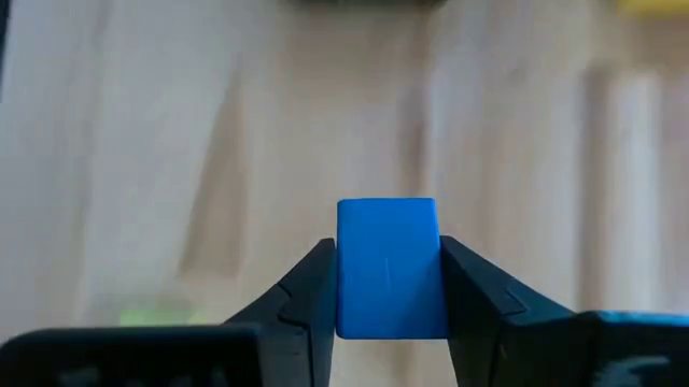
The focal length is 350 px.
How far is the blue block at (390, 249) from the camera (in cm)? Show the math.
Physical size ≈ 3.9 cm
Edge pixels: (390, 198), (392, 338)
Apparent size = √((392 − 390)² + (338 − 198)²) = 140 px
Depth = focal length × physical size / apparent size = 350 × 3.9 / 140 = 9.8 cm
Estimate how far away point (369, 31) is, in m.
0.19
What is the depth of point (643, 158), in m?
0.20
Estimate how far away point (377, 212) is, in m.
0.10
